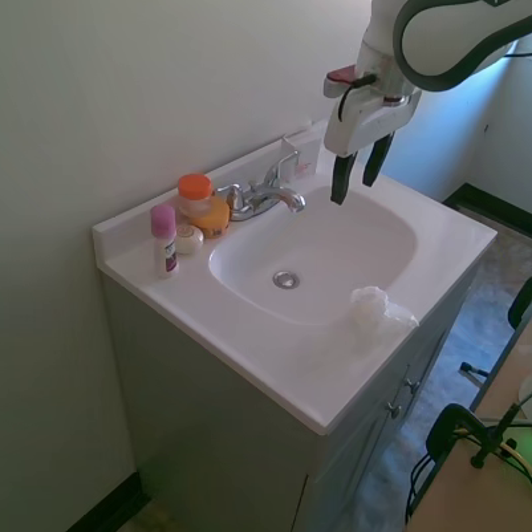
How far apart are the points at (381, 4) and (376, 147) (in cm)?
22.4
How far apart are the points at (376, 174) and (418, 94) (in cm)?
13.3
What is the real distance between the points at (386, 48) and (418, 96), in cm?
14.7
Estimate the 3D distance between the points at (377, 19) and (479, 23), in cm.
16.8
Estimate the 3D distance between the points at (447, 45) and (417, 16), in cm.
4.4
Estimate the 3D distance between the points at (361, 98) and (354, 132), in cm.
4.1
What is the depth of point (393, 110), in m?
0.744
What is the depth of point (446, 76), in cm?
54.6
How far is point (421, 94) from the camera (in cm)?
77.9
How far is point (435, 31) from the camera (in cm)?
52.6
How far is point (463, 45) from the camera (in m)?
0.524
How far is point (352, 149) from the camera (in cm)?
70.0
